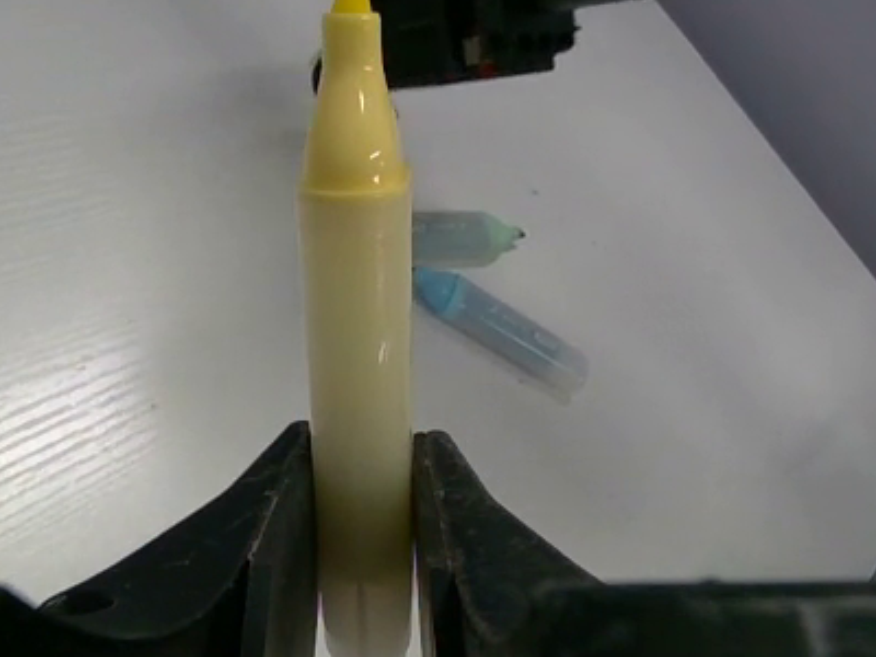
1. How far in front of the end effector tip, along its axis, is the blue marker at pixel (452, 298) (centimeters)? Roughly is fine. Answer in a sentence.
Projected onto the approach axis, the distance from the fingertips to the blue marker at pixel (452, 298) comes to 18 cm.
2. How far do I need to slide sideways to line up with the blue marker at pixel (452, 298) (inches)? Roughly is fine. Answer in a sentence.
Measured sideways from the fingers, the position of the blue marker at pixel (452, 298) is 1 in right.
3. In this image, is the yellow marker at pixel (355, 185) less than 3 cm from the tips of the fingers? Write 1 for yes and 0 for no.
0
